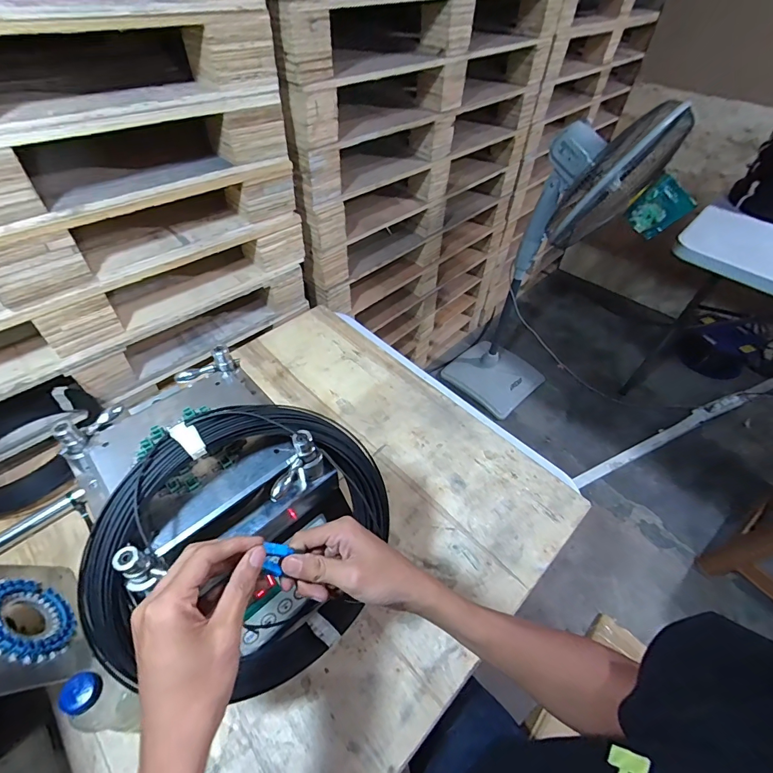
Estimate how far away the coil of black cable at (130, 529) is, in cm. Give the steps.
Endpoints: (83, 626), (370, 454)
Actual span ≈ 34.2 cm
Apparent span = sqrt((370 - 83)^2 + (626 - 454)^2) = 335 px
Focal length ≈ 400 px
Depth = focal length * actual span / apparent span = 400 * 34.2 / 335 = 40.8 cm
